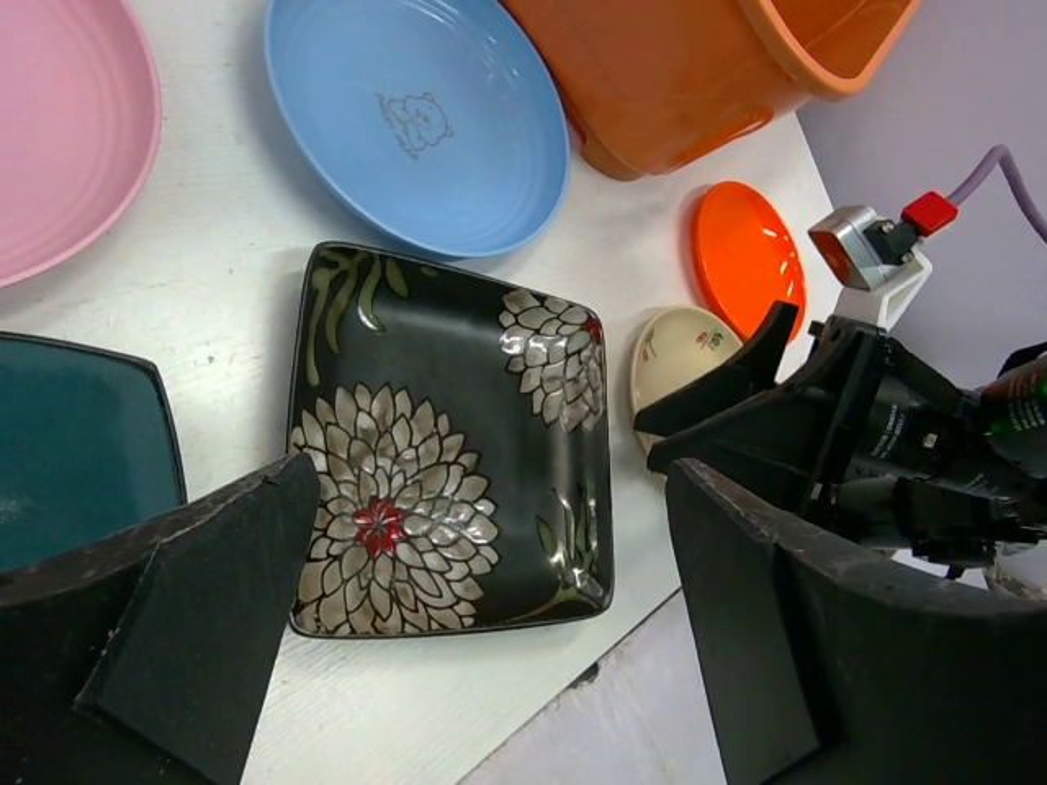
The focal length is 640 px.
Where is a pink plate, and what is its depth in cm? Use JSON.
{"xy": [77, 69], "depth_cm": 28.9}
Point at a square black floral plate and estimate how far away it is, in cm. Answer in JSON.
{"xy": [449, 396], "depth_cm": 36.0}
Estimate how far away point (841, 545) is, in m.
0.092
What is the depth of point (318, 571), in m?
0.291
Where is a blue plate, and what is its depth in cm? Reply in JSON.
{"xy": [419, 105], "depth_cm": 39.4}
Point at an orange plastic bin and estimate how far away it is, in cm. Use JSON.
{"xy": [663, 80], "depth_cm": 39.5}
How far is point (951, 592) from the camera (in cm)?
7.1
